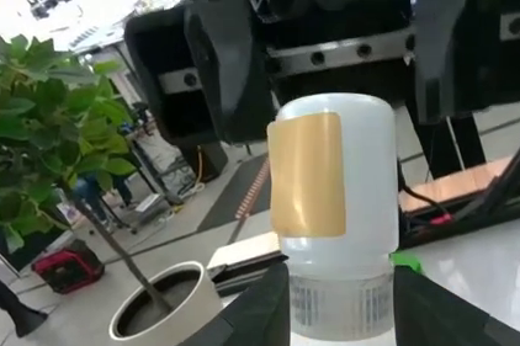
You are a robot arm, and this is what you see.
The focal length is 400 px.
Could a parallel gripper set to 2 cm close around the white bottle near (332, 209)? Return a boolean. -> false
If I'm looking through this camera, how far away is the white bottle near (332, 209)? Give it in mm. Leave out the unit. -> 101
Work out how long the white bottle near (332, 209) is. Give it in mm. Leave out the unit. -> 64
